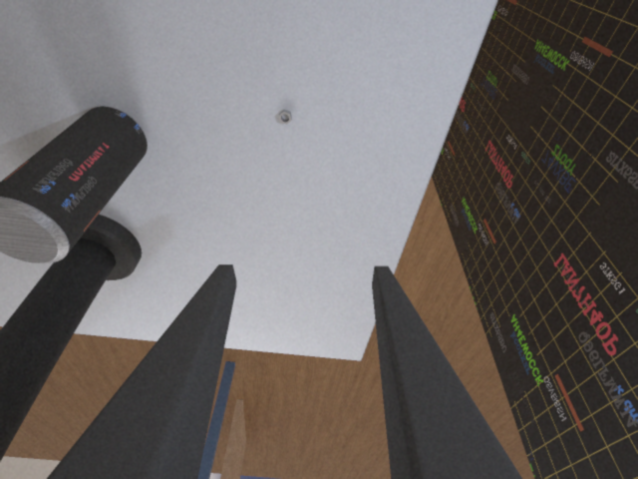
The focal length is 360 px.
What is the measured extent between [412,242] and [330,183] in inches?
48.04

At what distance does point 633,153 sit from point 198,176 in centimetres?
45.2

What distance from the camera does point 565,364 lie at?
1.456ft

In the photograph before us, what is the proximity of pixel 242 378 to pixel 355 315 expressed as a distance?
7.070 ft

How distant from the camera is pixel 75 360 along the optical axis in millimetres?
2321

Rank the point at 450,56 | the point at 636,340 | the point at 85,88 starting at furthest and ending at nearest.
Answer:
1. the point at 636,340
2. the point at 85,88
3. the point at 450,56

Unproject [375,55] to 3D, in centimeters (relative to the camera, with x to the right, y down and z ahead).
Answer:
(4.1, -13.4, 26.2)

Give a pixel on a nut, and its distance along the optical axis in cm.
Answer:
(283, 120), 29.6 cm

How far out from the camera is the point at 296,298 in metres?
0.46

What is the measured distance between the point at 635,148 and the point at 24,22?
56.3 centimetres

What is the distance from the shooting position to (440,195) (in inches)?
36.58

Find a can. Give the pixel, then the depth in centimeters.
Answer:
[68, 185], 22.8 centimeters

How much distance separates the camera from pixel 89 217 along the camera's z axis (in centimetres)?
24.1

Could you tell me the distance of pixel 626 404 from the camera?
359 mm

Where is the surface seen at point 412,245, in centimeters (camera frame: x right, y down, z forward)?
(39.2, 2.7, 150.9)

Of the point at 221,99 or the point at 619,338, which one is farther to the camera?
the point at 619,338

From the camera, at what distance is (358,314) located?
478 mm

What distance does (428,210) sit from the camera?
1.38 meters

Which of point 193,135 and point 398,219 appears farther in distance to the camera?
point 398,219
